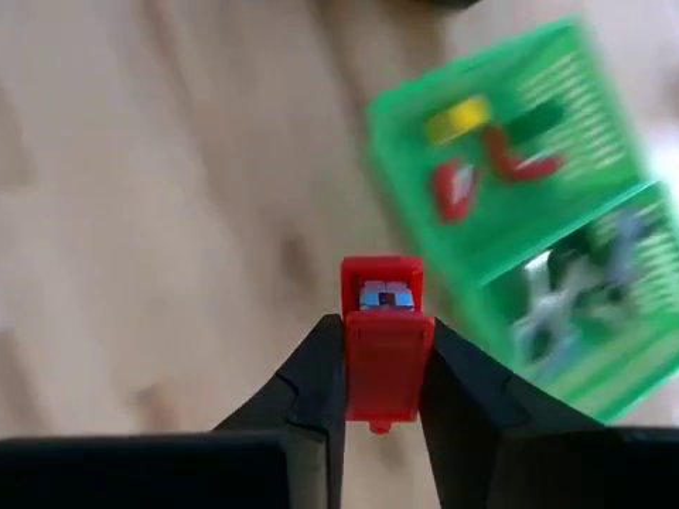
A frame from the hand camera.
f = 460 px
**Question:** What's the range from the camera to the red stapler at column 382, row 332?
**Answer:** 3.3 inches

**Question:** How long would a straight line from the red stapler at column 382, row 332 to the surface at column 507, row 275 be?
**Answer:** 9.3 inches

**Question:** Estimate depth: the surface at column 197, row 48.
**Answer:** 10.6 inches

